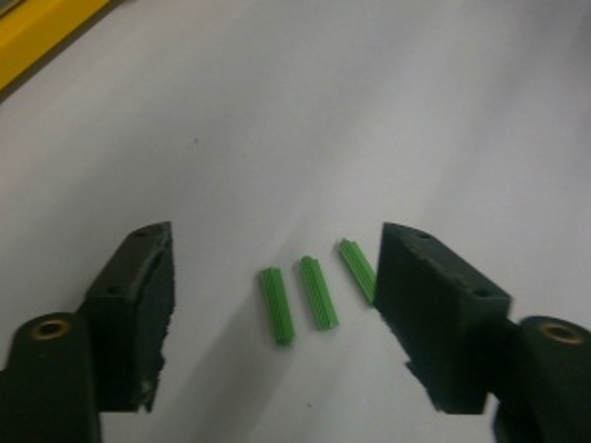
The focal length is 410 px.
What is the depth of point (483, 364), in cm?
7.1
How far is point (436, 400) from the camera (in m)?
0.077
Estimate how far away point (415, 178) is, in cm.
16.9
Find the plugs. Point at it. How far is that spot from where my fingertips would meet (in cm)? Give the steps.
Where the fingertips would meet: at (275, 254), depth ≈ 11.4 cm
Plugs: at (317, 290), depth ≈ 14.4 cm
Forward = object depth − fingertip depth = 14.4 − 11.4 = 3.0 cm
Right of the fingertips ≈ 1.7 cm
Down from the fingertips ≈ 1.5 cm
Straight-line distance = √(forward² + right² + down²) = √(3.0² + 1.7² + 1.5²) = 3.8 cm
